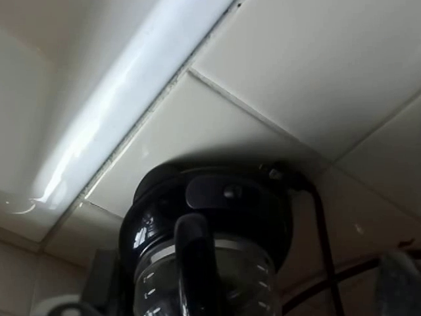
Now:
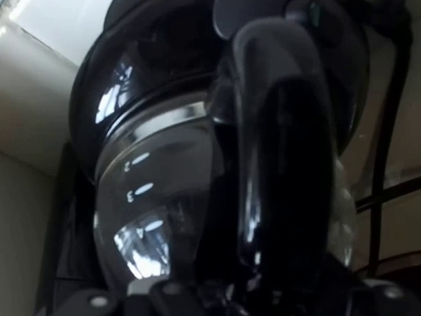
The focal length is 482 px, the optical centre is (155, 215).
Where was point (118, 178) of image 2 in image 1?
[142, 283]
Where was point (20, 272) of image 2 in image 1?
out of view
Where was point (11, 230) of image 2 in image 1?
hidden
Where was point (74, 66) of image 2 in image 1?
[121, 218]
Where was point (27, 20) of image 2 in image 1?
[93, 199]
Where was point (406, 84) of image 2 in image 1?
[328, 209]
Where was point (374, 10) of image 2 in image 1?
[280, 181]
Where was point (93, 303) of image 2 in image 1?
on the gripper
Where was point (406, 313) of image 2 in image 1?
on the gripper
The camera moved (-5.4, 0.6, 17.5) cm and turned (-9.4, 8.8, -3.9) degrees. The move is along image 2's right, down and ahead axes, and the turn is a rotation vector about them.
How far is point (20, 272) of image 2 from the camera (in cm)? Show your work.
In image 1: out of view, so can't triangulate
Depth by eye ~ 28.1 cm
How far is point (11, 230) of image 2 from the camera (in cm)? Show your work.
In image 1: hidden, so can't triangulate
Depth by eye ~ 29.0 cm
